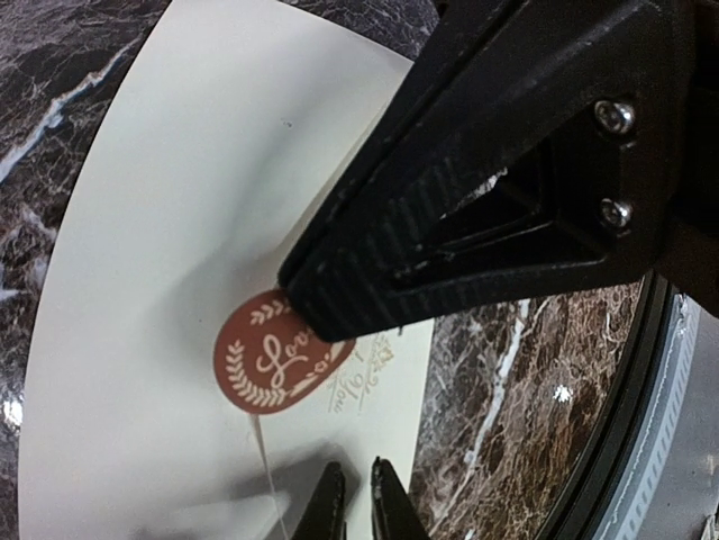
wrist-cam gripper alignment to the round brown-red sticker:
2 cm left / 4 cm up.
